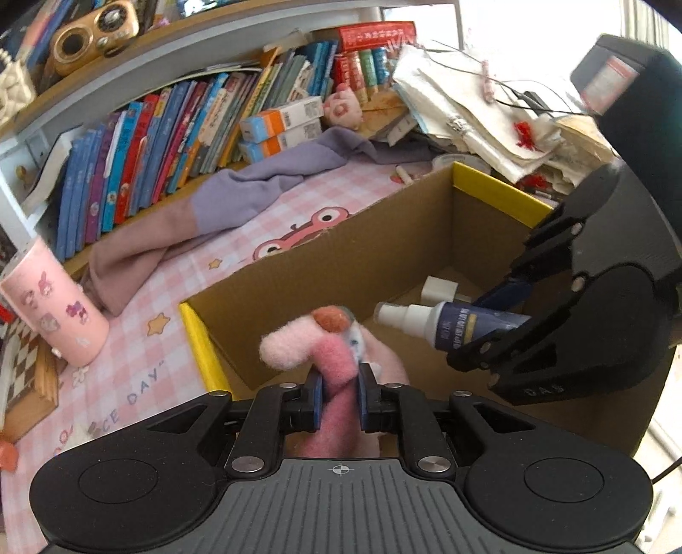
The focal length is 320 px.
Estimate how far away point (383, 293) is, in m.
0.272
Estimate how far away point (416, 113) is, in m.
0.400
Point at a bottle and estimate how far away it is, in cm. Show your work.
Pixel: (448, 326)
Edges: (451, 302), (451, 350)
Span in pixels = 350 - 302 = 48 px
Actual span: about 2.9 cm
Depth = focal length * actual span / span in pixels = 320 * 2.9 / 48 = 19.3 cm
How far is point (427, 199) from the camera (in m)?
0.236
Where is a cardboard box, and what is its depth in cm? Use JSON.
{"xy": [465, 231], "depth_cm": 26.2}
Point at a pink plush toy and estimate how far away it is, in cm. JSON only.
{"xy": [342, 106], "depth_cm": 48.5}
